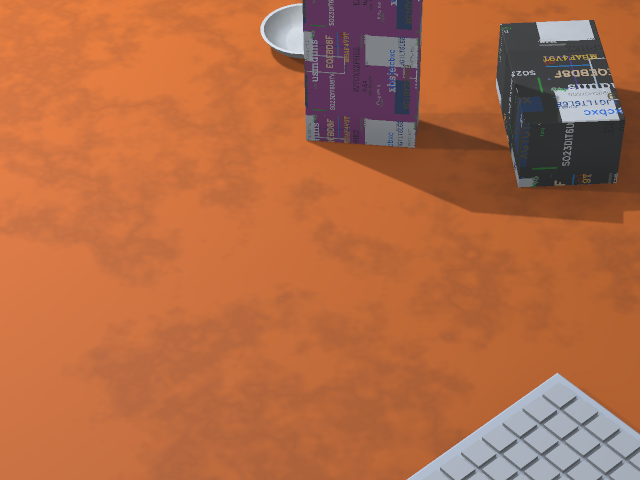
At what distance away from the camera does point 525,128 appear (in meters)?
1.199

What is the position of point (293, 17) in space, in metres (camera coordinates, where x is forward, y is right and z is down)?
(1.402, -0.024, -0.198)

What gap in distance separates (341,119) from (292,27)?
0.166 m

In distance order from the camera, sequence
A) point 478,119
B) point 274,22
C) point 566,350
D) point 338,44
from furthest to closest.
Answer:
point 274,22 > point 478,119 > point 338,44 > point 566,350

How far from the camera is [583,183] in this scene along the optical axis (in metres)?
1.239

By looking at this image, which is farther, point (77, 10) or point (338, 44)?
point (77, 10)

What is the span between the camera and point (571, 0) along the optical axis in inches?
56.36

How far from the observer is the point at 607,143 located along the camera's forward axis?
3.980 ft

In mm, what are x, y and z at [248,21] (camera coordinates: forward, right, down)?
(1415, -64, -196)

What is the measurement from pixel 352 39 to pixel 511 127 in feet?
0.494

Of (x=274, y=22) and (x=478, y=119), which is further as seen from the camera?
(x=274, y=22)

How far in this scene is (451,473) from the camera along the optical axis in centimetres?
100.7

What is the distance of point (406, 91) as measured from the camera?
4.069ft

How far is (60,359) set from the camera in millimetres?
1110

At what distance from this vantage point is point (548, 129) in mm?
1201

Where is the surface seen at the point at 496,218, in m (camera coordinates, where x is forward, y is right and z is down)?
(1.213, 0.136, -0.017)

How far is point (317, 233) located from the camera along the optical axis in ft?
3.949

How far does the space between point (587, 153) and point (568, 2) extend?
258 mm

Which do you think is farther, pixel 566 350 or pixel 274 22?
pixel 274 22

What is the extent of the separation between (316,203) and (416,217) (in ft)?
0.259

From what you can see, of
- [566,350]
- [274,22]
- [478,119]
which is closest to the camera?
[566,350]

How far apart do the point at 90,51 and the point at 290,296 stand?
1.176ft

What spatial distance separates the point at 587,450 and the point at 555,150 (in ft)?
0.930
